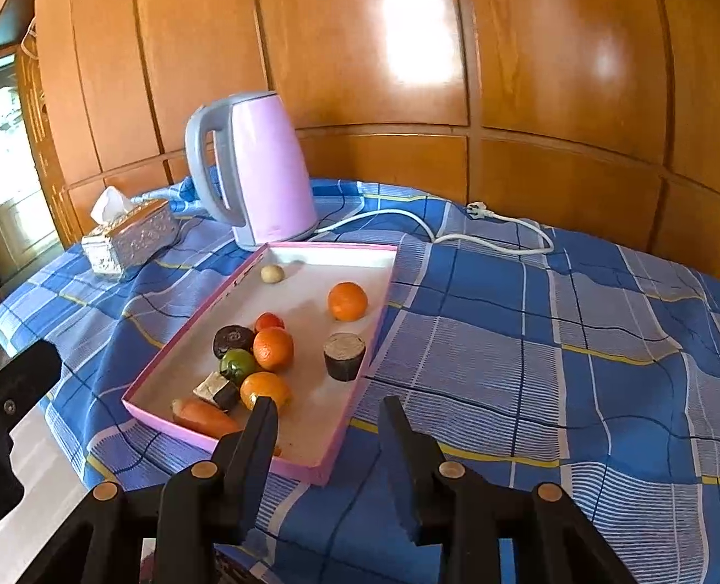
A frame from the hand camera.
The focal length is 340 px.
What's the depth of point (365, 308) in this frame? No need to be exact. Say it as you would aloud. thirty-four centimetres
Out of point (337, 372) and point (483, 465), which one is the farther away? point (337, 372)
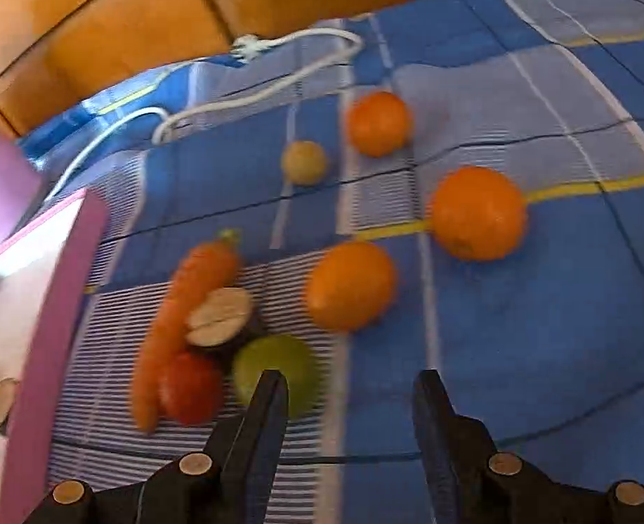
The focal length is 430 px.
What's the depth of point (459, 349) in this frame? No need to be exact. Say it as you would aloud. fifteen centimetres
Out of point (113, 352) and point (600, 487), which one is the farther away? point (113, 352)
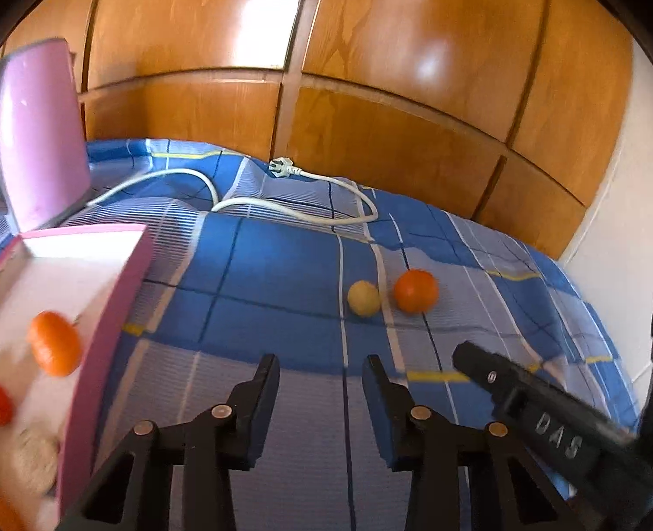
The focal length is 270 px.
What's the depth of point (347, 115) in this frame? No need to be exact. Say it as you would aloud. thirty-five centimetres
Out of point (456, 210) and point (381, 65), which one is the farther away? point (456, 210)
